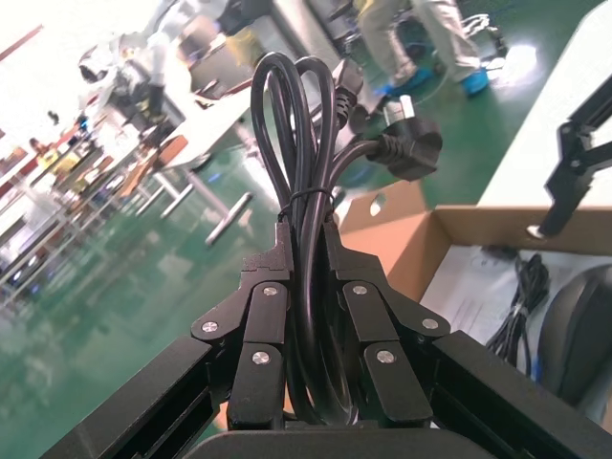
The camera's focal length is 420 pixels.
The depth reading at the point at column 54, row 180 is 5.91 metres.
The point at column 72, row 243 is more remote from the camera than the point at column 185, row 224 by 2.34 metres.
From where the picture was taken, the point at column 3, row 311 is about 6.03 metres away.
